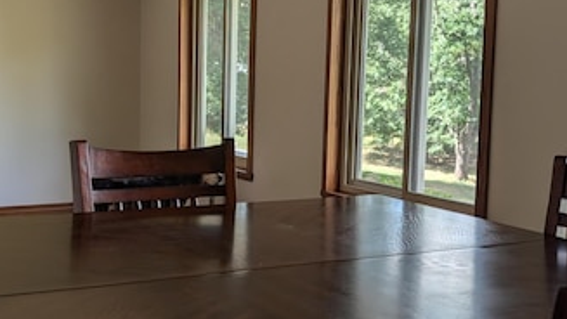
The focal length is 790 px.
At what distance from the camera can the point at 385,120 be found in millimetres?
3957

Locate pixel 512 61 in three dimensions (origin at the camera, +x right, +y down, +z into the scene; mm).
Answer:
(893, -383, 3083)

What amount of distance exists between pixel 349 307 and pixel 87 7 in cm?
565

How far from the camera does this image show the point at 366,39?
4.08 m

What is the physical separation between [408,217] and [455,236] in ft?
0.82

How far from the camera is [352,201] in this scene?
7.36 ft

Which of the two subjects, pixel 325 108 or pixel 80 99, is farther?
pixel 80 99

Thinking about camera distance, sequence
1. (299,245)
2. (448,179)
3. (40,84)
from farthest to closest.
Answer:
(40,84) > (448,179) > (299,245)

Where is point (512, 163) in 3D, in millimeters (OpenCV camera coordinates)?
(897, 17, 3095)

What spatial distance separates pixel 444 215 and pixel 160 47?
4.50m

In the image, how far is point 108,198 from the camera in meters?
2.01

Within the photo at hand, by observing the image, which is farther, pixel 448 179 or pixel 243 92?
pixel 243 92

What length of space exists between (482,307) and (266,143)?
11.8 ft

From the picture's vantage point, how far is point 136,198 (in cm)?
207

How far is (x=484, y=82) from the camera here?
320 centimetres

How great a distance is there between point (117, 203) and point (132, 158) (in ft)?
0.41

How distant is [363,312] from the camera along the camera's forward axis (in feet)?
3.78

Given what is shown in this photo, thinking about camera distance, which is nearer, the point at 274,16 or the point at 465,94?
the point at 465,94

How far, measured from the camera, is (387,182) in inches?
155

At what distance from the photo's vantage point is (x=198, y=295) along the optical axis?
1.23 m

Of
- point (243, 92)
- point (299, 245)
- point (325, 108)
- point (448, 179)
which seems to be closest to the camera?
point (299, 245)

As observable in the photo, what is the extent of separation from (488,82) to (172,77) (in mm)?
3323

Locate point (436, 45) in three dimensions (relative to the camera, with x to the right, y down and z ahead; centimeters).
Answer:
(70, -52, 362)
